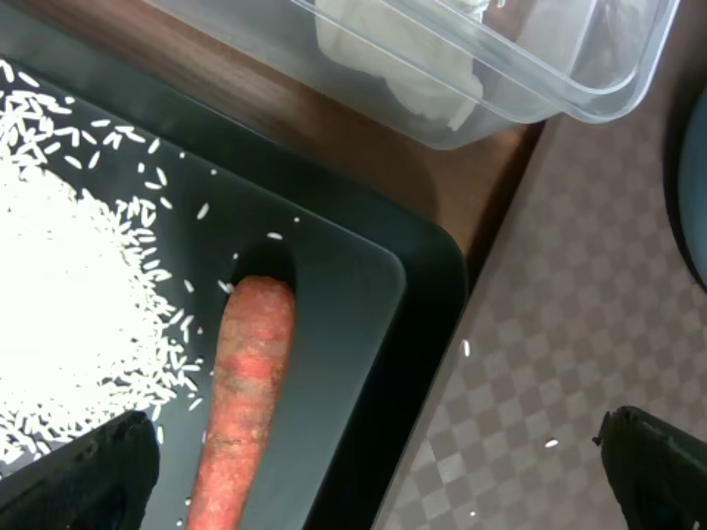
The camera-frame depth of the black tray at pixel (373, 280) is 21.3 centimeters.
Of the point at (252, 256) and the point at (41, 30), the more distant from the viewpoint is the point at (252, 256).
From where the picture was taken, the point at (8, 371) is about 17.6 centimeters away.
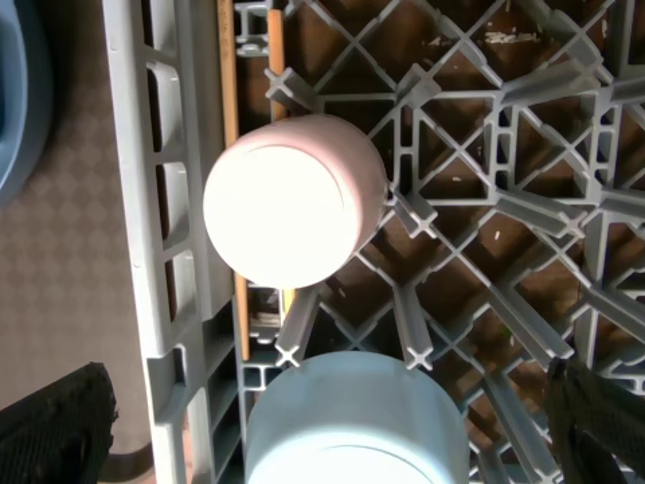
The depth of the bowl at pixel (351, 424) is 18.4 centimeters.
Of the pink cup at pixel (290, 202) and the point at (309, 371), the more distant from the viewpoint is the point at (309, 371).
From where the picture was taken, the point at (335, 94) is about 23.6 centimeters away.
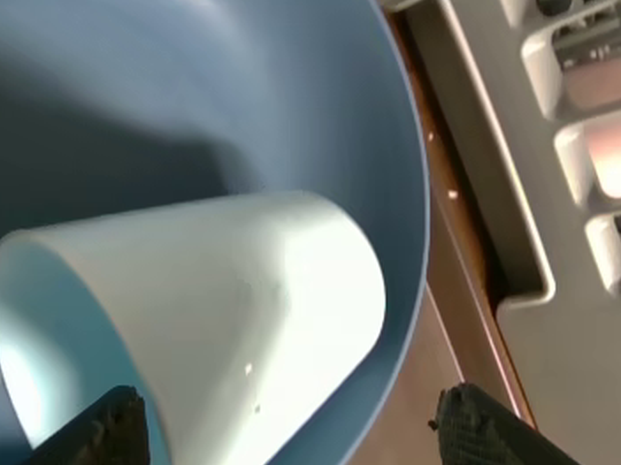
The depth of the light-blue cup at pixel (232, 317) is 11.6 centimeters.
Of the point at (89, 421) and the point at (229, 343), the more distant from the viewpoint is the point at (229, 343).
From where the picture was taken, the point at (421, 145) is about 19.2 centimeters away.
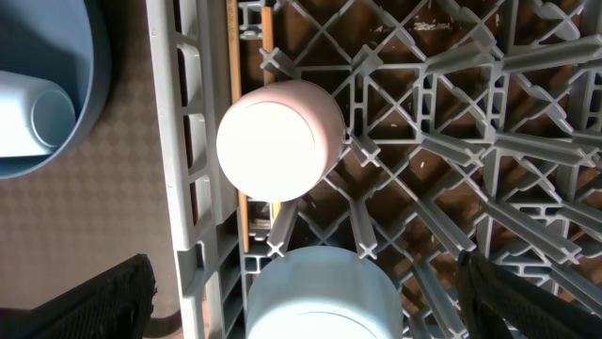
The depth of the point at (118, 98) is 26.4 centimeters.
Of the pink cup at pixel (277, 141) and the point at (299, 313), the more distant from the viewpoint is the point at (299, 313).
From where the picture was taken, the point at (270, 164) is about 15.0 centimeters away.
